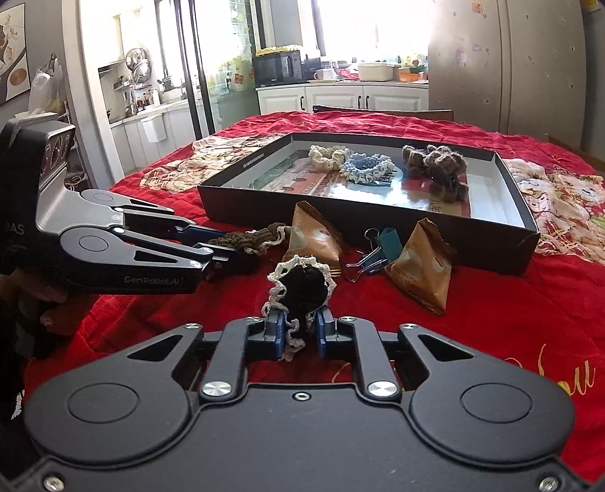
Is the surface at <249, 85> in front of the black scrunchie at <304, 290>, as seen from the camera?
no
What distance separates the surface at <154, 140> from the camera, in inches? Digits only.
103.5
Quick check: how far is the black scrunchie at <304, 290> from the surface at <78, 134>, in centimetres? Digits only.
159.5
